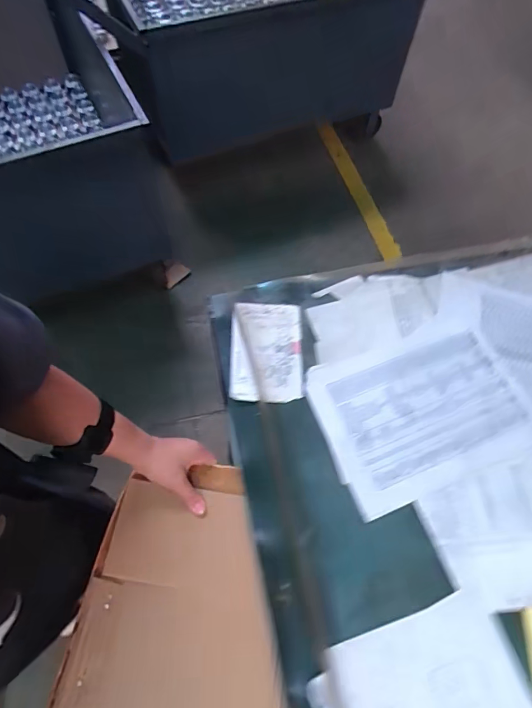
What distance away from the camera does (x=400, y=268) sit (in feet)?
2.268

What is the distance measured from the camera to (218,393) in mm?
1361

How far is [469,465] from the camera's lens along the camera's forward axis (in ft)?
1.828

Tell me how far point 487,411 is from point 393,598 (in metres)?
0.283

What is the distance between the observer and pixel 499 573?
19.83 inches

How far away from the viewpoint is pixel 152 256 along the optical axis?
1.512 meters

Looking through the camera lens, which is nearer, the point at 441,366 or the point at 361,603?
the point at 361,603

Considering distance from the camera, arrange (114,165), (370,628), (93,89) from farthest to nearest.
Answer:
(93,89), (114,165), (370,628)

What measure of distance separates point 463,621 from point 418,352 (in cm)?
34.5

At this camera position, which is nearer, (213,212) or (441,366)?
(441,366)

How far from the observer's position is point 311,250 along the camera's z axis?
66.79 inches

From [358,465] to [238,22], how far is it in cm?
149.1

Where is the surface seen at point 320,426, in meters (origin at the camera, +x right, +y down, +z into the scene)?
(0.075, 0.100, 0.571)

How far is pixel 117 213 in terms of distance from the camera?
1.354 meters

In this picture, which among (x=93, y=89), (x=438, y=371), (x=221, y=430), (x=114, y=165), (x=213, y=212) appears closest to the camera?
(x=438, y=371)

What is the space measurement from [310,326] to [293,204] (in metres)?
1.180

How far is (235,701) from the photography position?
470mm

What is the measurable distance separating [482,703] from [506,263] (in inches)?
24.20

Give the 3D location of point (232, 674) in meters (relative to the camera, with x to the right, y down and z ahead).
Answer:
(-0.039, 0.372, 0.484)

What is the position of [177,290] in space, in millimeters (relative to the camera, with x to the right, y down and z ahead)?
(-348, -251, 1644)

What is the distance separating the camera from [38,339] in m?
0.402

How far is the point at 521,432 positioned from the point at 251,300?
0.430 meters

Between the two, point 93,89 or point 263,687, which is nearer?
point 263,687
